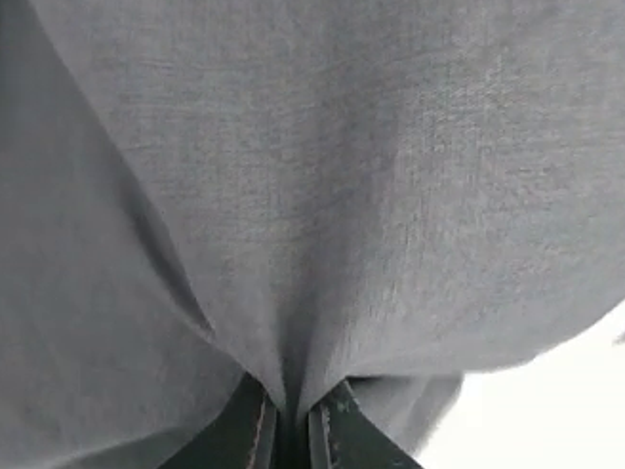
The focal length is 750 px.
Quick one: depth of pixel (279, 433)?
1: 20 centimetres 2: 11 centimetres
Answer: 2: 11 centimetres
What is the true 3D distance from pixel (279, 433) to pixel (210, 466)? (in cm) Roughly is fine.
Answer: 2 centimetres
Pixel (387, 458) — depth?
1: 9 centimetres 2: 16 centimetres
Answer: 1: 9 centimetres
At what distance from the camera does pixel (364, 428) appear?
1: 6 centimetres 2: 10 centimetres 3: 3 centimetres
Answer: 2: 10 centimetres
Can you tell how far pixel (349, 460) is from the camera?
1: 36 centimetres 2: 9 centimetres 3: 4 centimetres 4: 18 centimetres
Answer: 2: 9 centimetres
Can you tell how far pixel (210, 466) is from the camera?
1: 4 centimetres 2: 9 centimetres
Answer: 2: 9 centimetres
